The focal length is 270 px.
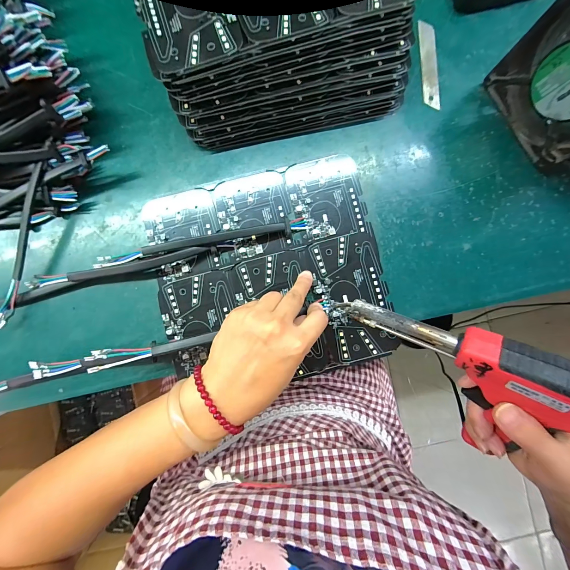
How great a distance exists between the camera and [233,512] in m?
0.186

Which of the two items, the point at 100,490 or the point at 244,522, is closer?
the point at 244,522

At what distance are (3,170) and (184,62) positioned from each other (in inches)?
8.88

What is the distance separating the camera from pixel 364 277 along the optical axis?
283mm

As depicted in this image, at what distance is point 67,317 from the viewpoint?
0.281 metres

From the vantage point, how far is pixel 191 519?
0.186 metres

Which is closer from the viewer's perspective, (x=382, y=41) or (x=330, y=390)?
(x=382, y=41)

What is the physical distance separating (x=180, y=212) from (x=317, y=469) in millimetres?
304

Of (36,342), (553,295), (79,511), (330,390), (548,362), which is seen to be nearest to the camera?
(548,362)

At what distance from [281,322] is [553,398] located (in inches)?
7.22

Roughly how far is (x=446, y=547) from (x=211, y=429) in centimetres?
17.5

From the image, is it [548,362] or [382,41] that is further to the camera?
[382,41]

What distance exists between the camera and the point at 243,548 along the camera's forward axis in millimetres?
171

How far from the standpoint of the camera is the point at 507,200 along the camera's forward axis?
287 mm

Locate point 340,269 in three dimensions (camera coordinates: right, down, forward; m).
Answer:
(0.059, -0.017, 0.284)

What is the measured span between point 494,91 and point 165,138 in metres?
0.364

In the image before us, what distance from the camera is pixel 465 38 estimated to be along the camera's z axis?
29.4 cm

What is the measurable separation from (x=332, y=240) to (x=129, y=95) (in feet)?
0.918

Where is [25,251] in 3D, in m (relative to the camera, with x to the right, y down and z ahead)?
(-0.270, -0.035, 0.273)

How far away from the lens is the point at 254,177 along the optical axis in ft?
0.945

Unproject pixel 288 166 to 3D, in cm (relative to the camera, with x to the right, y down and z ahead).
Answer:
(0.4, -13.1, 28.9)

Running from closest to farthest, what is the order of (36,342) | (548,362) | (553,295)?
(548,362), (36,342), (553,295)

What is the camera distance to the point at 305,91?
10.11 inches
